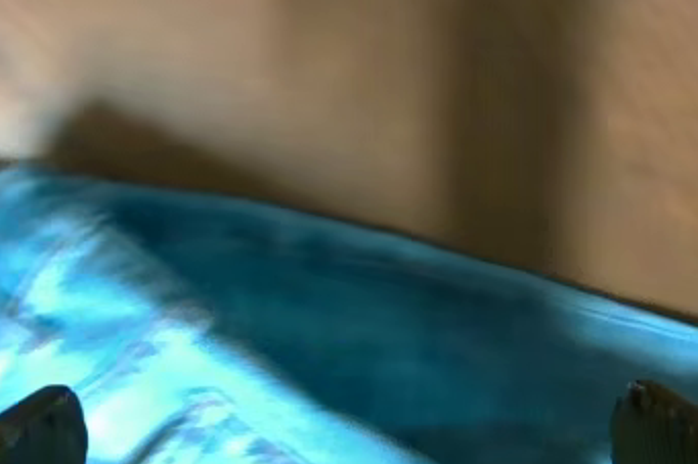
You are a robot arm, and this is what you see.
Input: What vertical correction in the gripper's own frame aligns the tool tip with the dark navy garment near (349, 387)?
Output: Go 17.4 centimeters down.
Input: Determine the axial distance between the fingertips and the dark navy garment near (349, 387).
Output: Still 19.2 centimeters.
